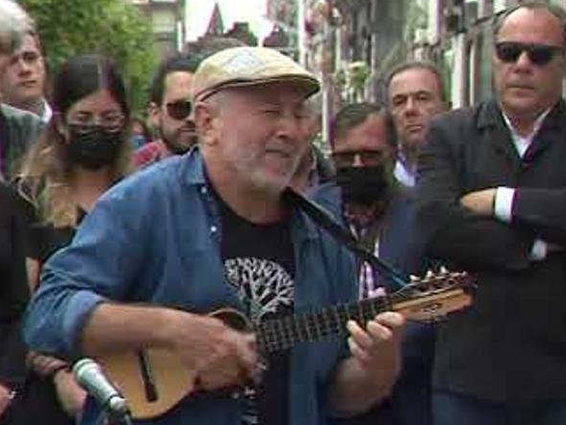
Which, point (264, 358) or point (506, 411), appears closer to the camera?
point (264, 358)

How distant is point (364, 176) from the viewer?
6.30 metres

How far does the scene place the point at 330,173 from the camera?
683cm

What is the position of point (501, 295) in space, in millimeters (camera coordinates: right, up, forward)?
(705, -268, 5926)

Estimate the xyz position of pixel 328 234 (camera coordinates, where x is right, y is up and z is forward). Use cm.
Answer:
(12, -6, 463)

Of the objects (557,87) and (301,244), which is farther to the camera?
(557,87)

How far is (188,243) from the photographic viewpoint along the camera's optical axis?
176 inches

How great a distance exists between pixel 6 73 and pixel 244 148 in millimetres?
3172

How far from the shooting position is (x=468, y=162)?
6146 millimetres

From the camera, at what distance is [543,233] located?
582 centimetres

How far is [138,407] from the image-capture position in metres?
4.44

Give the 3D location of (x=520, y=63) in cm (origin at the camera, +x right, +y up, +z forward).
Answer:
(79, 49, 607)

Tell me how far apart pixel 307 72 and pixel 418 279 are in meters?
0.58

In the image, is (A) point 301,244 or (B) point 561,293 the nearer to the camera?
(A) point 301,244

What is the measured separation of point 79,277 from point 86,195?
193 cm

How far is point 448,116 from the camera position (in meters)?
6.25

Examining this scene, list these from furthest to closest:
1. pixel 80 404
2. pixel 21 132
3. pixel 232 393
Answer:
pixel 21 132, pixel 80 404, pixel 232 393

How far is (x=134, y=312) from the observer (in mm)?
4325

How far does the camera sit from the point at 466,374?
5987 millimetres

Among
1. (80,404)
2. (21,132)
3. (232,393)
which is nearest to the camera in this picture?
(232,393)

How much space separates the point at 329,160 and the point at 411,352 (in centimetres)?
103

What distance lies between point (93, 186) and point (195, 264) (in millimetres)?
1924

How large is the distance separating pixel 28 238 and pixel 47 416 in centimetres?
59
